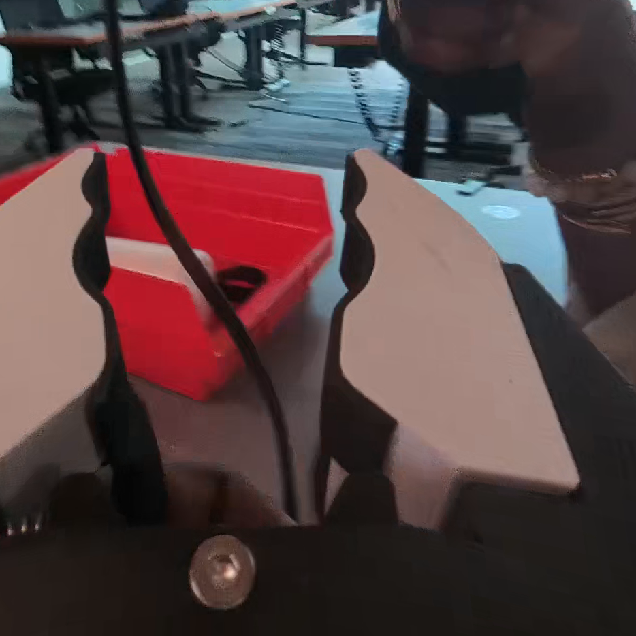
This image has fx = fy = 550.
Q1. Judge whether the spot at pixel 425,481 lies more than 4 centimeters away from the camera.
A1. yes

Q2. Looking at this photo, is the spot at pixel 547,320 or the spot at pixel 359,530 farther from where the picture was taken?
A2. the spot at pixel 547,320

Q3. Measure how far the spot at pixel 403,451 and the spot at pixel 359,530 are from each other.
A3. 1.5 centimeters

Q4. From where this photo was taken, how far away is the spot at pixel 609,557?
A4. 6.6 centimeters

